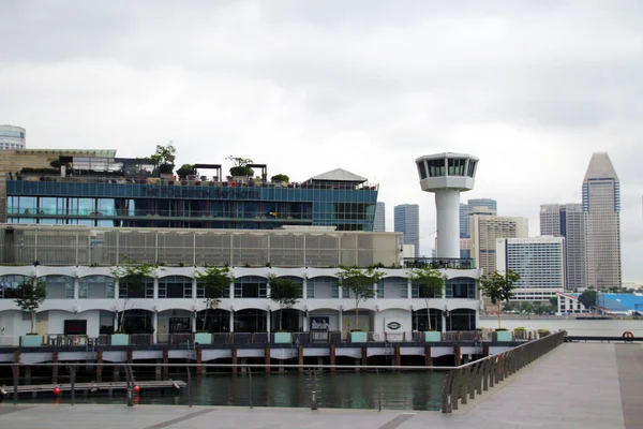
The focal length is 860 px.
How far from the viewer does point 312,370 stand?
2741cm

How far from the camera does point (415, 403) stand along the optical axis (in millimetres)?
38969

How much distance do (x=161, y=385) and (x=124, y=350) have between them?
890 inches

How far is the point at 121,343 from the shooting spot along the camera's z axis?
74.8 meters

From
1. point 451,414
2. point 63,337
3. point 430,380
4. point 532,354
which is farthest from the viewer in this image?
point 63,337

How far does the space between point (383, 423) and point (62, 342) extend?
5578 cm

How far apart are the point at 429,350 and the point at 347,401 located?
51850mm

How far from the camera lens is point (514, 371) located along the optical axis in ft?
145

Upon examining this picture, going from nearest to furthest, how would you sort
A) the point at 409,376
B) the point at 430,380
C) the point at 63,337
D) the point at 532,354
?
1. the point at 409,376
2. the point at 430,380
3. the point at 532,354
4. the point at 63,337

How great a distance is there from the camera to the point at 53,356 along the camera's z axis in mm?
73062

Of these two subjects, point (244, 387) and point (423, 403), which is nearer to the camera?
point (244, 387)

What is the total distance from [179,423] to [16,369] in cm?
836

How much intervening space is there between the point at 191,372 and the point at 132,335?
47.2 metres

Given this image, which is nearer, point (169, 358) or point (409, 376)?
point (409, 376)

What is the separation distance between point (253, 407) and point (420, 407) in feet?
44.9

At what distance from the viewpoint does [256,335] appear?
7819 cm

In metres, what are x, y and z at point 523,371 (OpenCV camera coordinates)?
(10.86, 8.44, 46.12)

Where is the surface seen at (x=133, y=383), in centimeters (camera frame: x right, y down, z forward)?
(-646, 580, 2947)

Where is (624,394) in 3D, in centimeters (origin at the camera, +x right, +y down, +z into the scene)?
(1234, 732, 3497)

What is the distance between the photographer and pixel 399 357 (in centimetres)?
7912

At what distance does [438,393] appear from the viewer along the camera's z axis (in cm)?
5009

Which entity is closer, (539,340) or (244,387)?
(244,387)

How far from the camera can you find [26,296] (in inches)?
3142
